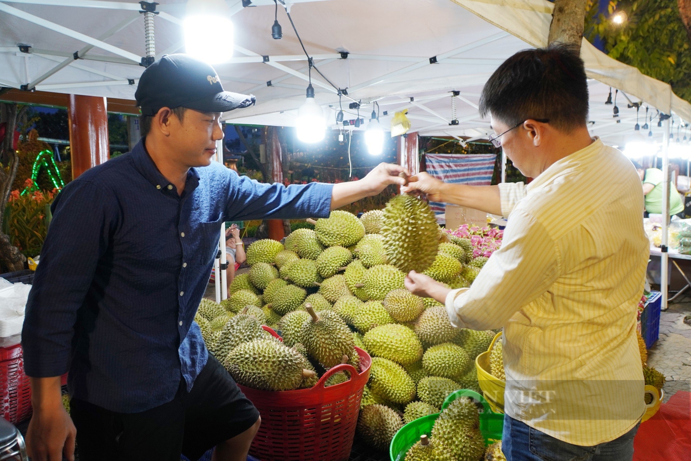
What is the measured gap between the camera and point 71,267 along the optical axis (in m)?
1.28

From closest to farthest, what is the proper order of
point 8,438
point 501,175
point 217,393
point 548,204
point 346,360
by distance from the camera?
point 548,204 → point 8,438 → point 217,393 → point 346,360 → point 501,175

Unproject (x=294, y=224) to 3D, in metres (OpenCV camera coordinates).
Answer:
(-1.34, -0.15, 11.74)

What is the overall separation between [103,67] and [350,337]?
3.48 meters

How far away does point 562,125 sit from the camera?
1232 millimetres

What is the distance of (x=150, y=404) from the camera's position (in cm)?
145

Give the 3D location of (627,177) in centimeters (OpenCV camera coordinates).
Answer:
(77, -15, 123)

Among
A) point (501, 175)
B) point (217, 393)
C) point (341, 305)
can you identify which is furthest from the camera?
point (501, 175)

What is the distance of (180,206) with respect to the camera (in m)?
1.50

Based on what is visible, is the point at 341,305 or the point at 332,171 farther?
the point at 332,171

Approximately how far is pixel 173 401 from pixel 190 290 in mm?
379

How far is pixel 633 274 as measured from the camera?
1.25 meters

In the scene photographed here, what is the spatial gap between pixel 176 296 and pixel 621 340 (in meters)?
1.36

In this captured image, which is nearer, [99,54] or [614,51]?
[99,54]

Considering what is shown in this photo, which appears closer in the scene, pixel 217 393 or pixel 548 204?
pixel 548 204

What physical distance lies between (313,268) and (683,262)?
6.17 meters

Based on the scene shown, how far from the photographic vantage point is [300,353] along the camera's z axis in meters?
2.41

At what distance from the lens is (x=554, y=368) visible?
1.24 metres

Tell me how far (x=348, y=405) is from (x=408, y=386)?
0.51 meters

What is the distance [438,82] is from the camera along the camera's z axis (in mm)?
4504

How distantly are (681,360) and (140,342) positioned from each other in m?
4.99

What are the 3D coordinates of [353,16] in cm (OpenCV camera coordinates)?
(6, -155, 324)

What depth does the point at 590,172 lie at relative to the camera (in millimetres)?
1184
